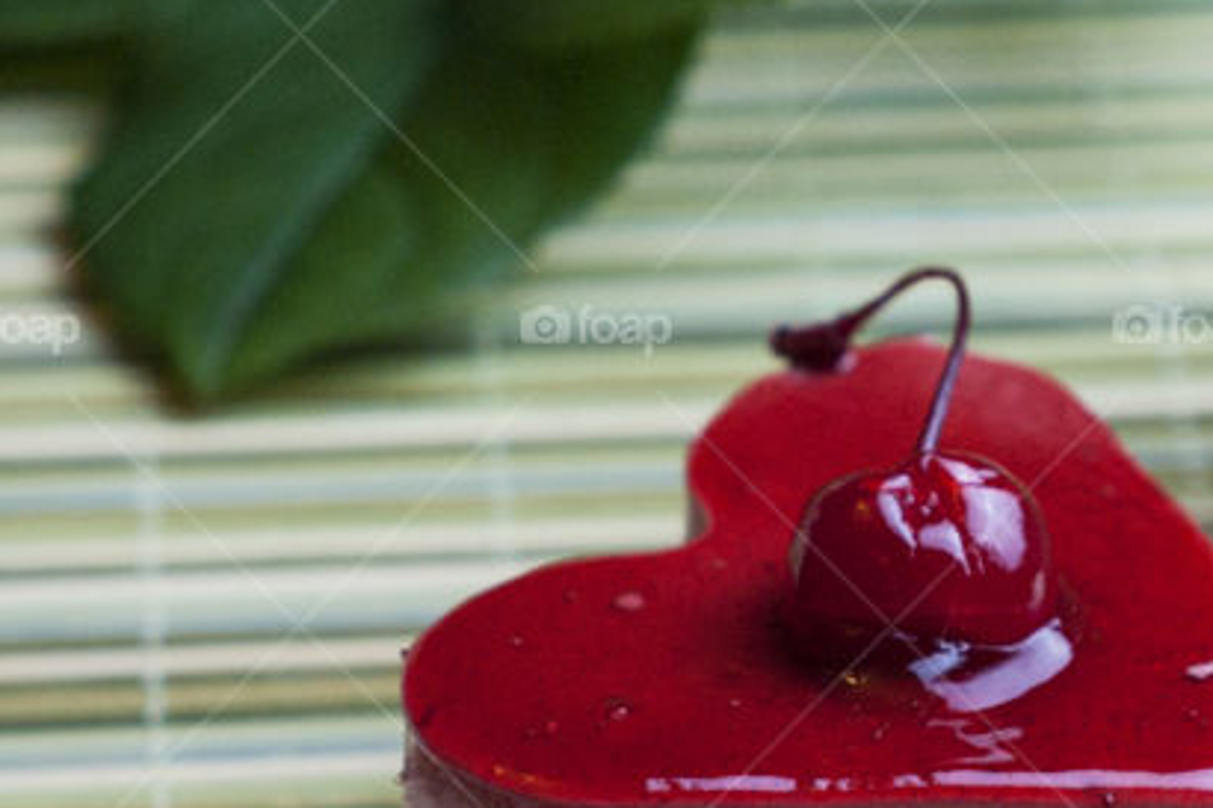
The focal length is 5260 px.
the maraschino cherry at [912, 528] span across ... 1.8 cm
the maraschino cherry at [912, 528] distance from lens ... 37.8 cm
